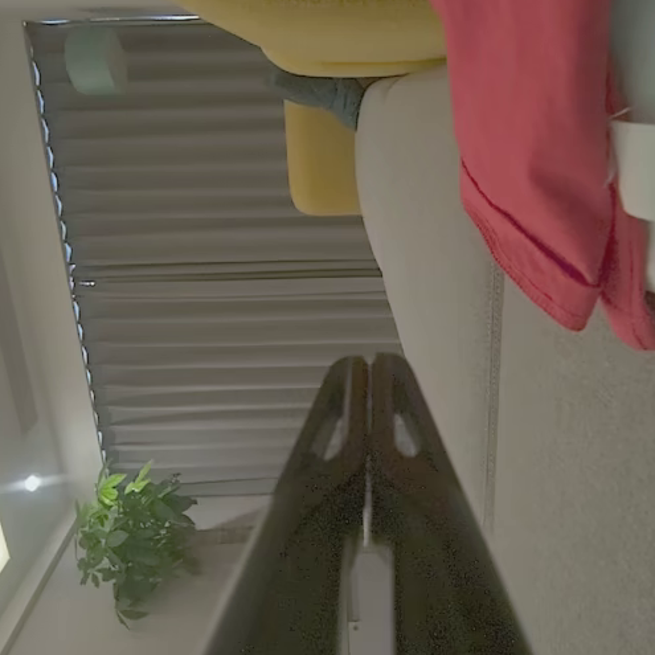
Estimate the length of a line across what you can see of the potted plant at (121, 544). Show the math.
Real span ~ 75.9 cm
Edge pixels: (85, 582), (180, 485)
Span in the image = sqrt((180 - 85)**2 + (582 - 485)**2) = 136 px
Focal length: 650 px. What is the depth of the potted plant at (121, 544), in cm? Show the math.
Depth = focal length * real span / span in the image = 650 * 75.9 / 136 = 362.8 cm
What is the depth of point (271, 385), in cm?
429.7
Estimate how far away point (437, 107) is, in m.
0.845
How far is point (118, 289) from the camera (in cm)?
403.4
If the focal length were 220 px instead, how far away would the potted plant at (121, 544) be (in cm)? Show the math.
Depth = focal length * real span / span in the image = 220 * 75.9 / 136 = 122.8 cm
